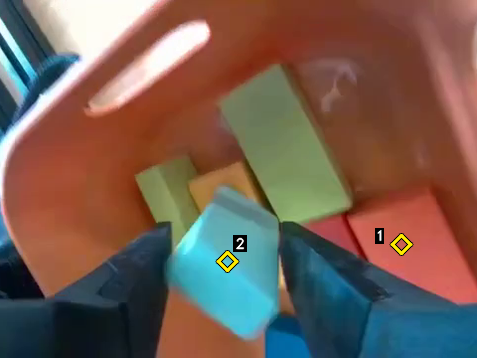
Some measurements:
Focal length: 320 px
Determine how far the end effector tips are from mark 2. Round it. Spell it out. three centimetres
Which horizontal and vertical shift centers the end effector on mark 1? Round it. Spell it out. right by six centimetres, down by one centimetre
